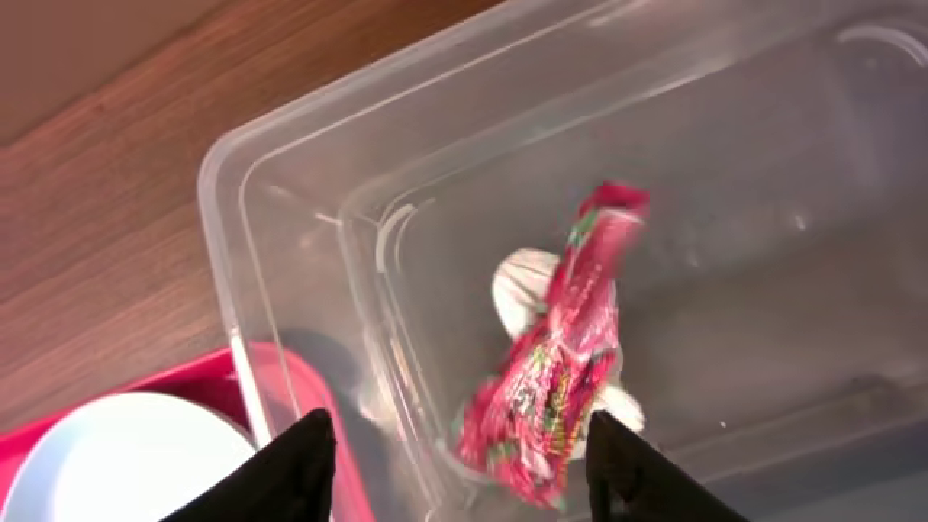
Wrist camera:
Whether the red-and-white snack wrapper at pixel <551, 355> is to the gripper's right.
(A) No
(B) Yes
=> B
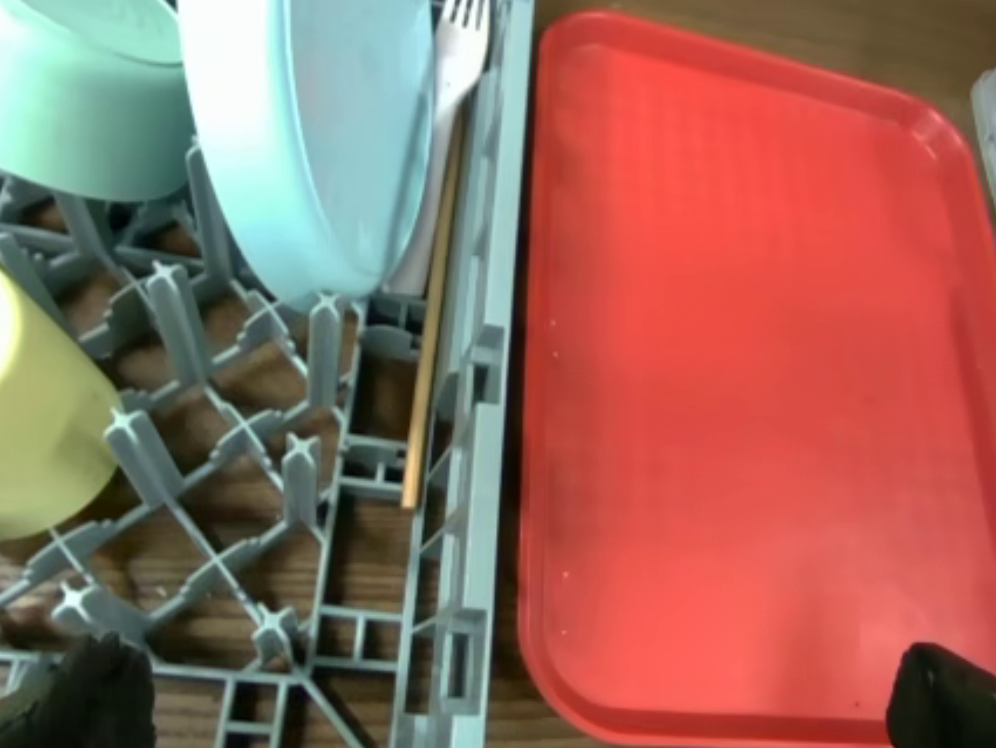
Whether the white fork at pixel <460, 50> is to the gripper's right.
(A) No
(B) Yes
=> A
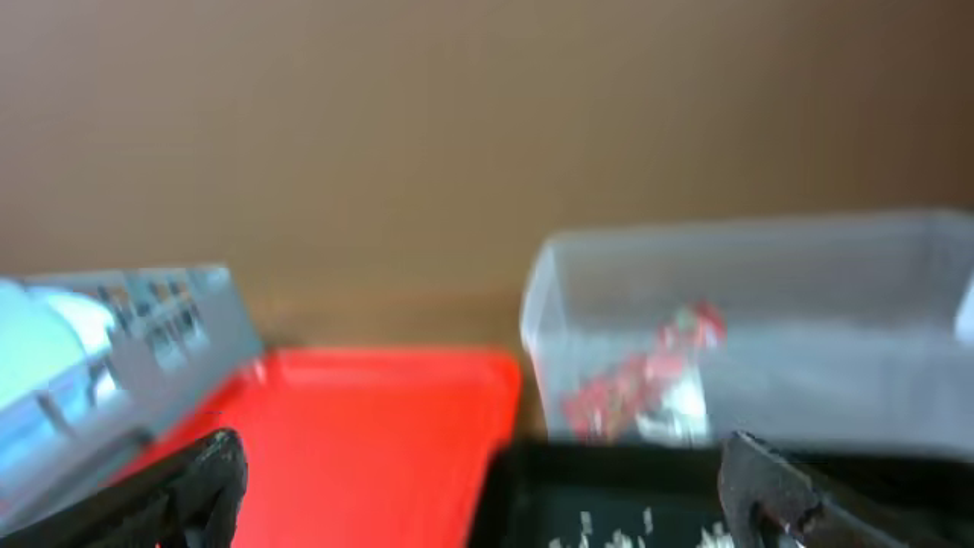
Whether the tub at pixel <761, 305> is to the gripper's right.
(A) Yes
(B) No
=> A
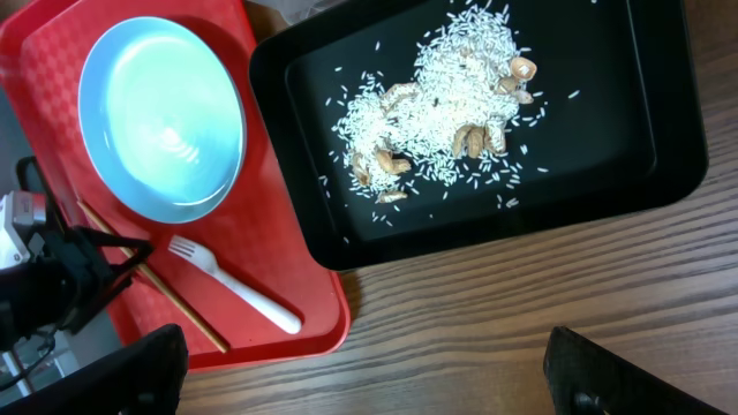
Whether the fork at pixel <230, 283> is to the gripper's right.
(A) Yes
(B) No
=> B
